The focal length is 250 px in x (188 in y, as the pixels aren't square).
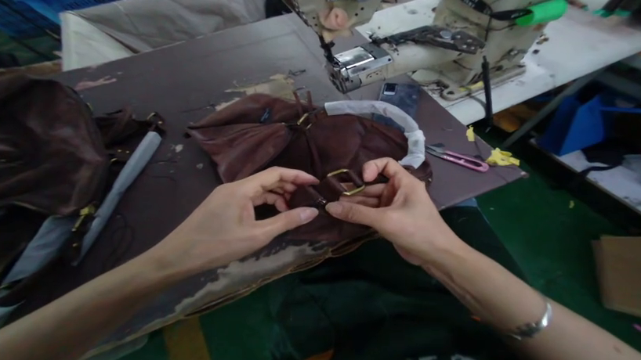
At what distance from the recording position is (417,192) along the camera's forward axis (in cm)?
21.7

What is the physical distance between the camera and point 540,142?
859 mm

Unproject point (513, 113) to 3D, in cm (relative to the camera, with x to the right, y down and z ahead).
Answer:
(90.5, -40.0, 98.4)

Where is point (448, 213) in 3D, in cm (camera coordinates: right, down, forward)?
(27.8, 9.8, 52.9)

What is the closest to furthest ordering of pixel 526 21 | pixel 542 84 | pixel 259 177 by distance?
pixel 259 177 → pixel 526 21 → pixel 542 84

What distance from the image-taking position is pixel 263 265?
379 mm

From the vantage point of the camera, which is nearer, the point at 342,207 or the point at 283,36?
the point at 342,207

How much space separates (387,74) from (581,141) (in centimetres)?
97.4

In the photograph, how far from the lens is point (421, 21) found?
0.55m

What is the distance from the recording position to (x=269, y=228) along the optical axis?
0.22m

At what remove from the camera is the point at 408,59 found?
1.096 feet

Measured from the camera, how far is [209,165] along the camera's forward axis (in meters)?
0.47

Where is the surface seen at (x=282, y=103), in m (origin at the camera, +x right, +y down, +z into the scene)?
(-0.065, -0.172, 0.408)

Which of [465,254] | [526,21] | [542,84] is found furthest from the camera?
[542,84]

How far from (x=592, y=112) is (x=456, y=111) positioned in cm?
70.5

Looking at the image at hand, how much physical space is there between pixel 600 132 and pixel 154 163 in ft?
4.48

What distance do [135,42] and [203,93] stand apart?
2.767ft

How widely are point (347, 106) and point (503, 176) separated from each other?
278 millimetres

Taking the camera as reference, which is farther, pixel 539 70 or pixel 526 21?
pixel 539 70

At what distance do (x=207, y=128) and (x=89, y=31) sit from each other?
101.2cm

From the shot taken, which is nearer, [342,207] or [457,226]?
[342,207]

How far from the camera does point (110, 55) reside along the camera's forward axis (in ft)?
2.83

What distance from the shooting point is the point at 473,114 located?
421mm
